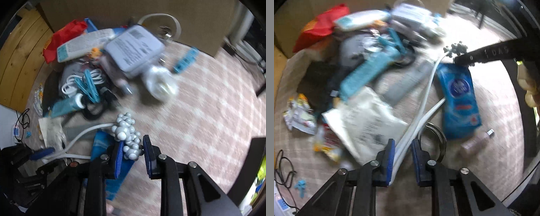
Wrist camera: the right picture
Depth of the spot at column 372, row 68 from the viewer?
Options: 0.016 m | 0.033 m | 0.142 m | 0.068 m
Answer:
0.142 m
What is the distance between the camera and the blue packet @ column 458, row 98?
Options: 0.136 m | 0.321 m | 0.493 m | 0.209 m
Answer:
0.136 m
Next: the spot at column 473, row 159 or the spot at column 376, row 29, which is closer to the camera?
Options: the spot at column 473, row 159 | the spot at column 376, row 29
Answer:
the spot at column 473, row 159
How far off is the spot at column 418, row 190 from whoever took this picture?
Options: 0.121 m | 0.345 m | 0.204 m
Answer:
0.121 m
Relative to the camera, is the spot at column 422, row 48 farther off than the spot at column 417, row 135?
Options: Yes | No
Answer:
Yes
How far does the camera sit from the spot at column 333, row 133?
Options: 0.120 m | 0.083 m
Answer:
0.120 m
How long would a straight line from the spot at column 376, row 29 to the blue packet @ column 458, row 98 be?
Options: 0.387 m | 1.664 m | 0.802 m | 0.187 m
Answer:
0.187 m
